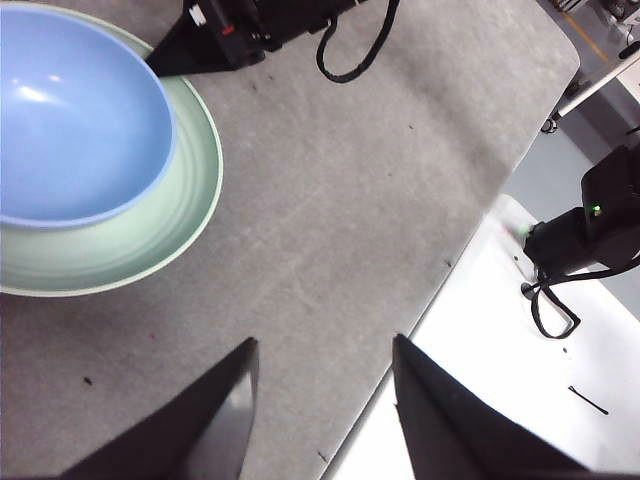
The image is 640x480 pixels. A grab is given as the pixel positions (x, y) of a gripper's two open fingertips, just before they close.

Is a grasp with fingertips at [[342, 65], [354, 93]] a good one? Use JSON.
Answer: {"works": true}

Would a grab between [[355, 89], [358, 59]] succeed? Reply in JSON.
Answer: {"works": false, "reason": "finger_hits_object"}

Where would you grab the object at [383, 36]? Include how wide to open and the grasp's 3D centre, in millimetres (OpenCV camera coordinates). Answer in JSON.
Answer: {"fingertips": [[345, 61], [361, 91]], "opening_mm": 39, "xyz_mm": [27, -175, 485]}

